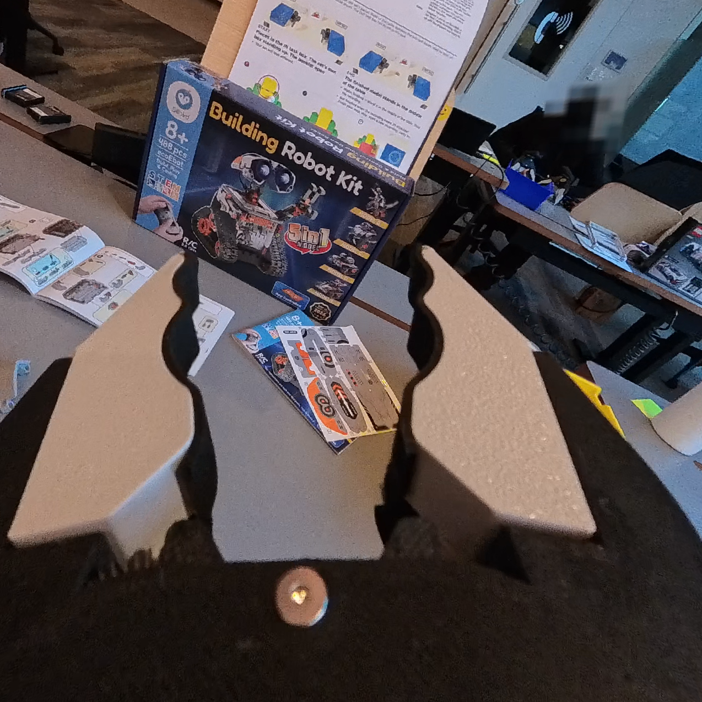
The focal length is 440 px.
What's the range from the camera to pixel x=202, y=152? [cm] 49.9 centimeters
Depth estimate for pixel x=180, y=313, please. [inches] 3.9 inches
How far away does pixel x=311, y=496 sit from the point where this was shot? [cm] 44.4 centimeters
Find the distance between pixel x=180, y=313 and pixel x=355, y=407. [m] 0.456 meters
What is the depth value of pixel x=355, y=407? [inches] 21.6 inches
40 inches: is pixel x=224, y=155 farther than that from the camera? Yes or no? No
